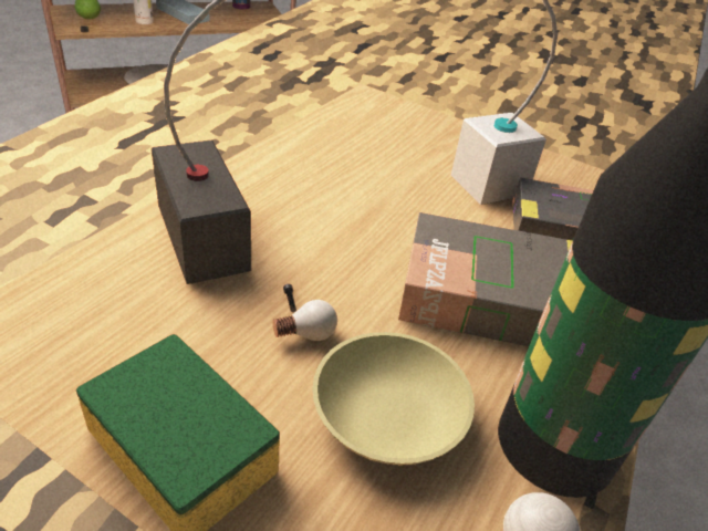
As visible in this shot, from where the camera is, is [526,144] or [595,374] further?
[526,144]

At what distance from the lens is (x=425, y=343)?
41.7cm

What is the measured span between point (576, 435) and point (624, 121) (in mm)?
584

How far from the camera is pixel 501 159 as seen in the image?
57.4 cm

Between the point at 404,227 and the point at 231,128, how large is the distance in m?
0.242

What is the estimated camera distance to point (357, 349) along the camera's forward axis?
416mm

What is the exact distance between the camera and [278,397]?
40.2 centimetres

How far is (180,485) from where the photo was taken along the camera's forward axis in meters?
0.307

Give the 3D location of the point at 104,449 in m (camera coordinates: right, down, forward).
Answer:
(-0.146, 0.108, 0.358)

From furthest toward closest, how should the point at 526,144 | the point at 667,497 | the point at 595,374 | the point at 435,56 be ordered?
the point at 667,497, the point at 435,56, the point at 526,144, the point at 595,374

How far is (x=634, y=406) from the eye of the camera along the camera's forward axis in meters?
0.310

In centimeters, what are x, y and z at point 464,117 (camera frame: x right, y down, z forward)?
(13.6, -18.2, 75.2)

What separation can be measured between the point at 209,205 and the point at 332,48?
51.9 cm

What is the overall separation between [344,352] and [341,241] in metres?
0.150

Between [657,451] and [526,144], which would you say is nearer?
[526,144]

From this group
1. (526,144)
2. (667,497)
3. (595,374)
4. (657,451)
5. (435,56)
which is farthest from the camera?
(657,451)

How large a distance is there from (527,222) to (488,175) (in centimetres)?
6.5

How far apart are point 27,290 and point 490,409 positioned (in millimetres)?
347

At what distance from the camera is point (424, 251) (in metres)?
0.475

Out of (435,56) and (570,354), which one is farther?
(435,56)

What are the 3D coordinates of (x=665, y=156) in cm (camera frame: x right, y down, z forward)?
(12.8, -4.5, 25.0)

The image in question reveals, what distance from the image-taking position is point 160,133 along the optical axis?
2.140ft

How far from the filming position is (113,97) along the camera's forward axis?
704 millimetres
